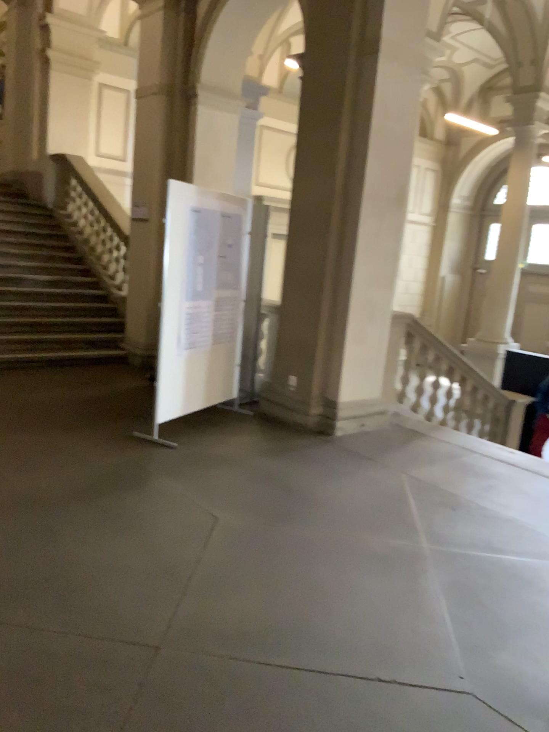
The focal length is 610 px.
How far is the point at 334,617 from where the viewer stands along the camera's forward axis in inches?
102

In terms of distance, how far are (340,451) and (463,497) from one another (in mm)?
1078

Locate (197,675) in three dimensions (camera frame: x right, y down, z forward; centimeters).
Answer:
(-28, 110, 217)

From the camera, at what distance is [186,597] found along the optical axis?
2641 millimetres

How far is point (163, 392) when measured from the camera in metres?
4.73

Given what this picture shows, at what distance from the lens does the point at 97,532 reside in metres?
3.14

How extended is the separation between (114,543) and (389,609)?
4.44 feet

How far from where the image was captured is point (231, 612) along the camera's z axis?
2.56m

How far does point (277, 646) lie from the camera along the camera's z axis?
237 centimetres

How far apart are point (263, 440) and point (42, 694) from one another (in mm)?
3080

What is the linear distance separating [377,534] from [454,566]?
0.46 metres

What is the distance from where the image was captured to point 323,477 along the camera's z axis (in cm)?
424

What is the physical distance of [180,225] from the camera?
4.53 metres

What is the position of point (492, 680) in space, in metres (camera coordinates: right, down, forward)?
(0.81, 1.19, 2.30)

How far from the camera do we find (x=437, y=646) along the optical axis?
2.47 metres

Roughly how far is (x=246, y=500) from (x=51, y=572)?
1.30 m

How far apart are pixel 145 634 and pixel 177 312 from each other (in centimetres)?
267

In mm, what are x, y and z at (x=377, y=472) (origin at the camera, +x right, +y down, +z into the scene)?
(736, 781, 4438)
